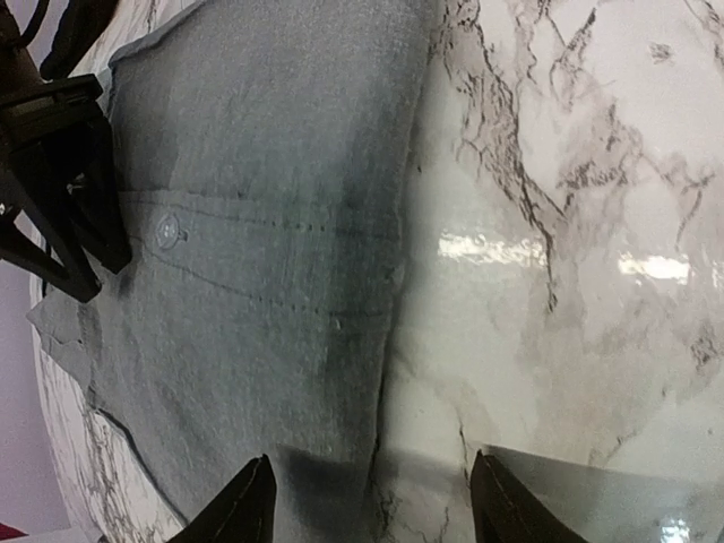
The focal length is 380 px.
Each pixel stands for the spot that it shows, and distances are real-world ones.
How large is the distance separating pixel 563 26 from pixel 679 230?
0.06 meters

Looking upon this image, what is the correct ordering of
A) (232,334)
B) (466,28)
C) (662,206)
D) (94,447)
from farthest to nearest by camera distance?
(94,447) > (232,334) > (466,28) > (662,206)

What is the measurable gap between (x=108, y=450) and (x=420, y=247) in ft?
1.03

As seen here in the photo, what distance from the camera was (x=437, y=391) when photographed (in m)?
0.10

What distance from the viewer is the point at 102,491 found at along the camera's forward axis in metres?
0.28

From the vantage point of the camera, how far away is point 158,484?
16.2cm

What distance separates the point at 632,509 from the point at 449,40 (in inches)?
5.62

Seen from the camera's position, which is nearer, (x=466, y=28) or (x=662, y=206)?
(x=662, y=206)

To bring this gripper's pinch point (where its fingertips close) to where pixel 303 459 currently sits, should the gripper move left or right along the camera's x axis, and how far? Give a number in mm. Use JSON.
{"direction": "left", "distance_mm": 22}

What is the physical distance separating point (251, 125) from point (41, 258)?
0.12 meters

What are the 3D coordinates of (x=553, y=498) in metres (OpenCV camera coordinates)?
(0.050, 0.060, 0.084)

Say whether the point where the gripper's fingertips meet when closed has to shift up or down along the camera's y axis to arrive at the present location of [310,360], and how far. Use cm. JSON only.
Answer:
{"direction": "up", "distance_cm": 3.0}

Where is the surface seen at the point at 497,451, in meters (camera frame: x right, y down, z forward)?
(0.035, 0.047, 0.093)

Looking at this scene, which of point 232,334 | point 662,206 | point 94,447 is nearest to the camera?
point 662,206

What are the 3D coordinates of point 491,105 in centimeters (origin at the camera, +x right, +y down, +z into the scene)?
(3.3, -4.7, 9.2)

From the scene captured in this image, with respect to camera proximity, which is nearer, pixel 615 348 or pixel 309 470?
pixel 615 348

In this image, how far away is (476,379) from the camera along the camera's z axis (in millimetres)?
96

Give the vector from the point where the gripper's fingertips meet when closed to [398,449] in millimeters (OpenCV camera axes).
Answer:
(8, -1, 16)

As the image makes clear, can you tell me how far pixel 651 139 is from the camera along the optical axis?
2.80 inches

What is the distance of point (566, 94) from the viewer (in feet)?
0.27

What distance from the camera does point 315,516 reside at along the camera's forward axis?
0.11 m

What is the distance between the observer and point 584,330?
3.23 inches

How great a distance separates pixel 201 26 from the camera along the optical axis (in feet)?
0.49

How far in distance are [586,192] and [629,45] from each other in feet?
0.14

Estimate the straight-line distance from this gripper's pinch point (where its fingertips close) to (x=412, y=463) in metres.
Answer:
0.02

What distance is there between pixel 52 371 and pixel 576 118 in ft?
1.75
